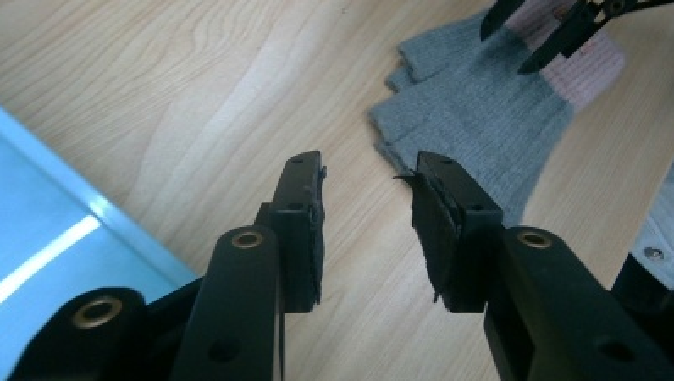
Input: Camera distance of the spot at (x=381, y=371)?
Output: Roughly 18.0 cm from the viewpoint.
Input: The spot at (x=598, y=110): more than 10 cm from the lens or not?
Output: yes
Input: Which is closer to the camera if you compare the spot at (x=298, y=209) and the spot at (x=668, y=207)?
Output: The spot at (x=298, y=209) is nearer the lens.
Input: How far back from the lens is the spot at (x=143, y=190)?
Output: Approximately 18.3 cm.
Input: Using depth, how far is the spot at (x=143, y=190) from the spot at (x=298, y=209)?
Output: 13.2 cm
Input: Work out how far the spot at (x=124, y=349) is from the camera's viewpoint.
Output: Roughly 5.4 cm.
